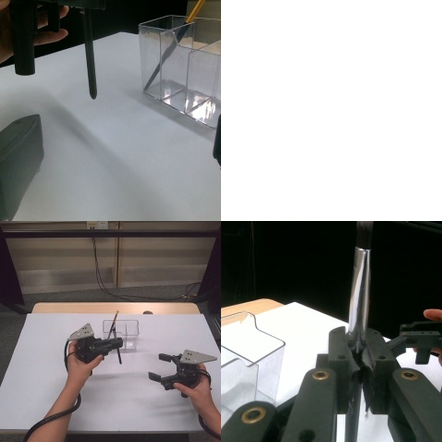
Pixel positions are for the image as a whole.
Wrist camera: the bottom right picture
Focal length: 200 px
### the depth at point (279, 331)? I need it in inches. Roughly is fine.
About 16 in

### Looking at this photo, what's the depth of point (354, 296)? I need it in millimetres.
About 84 mm

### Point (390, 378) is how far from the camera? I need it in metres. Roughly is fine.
About 0.07 m

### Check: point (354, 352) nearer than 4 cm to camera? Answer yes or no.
No

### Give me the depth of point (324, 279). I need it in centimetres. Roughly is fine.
About 123 cm

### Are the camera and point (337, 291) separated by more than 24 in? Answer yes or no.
Yes

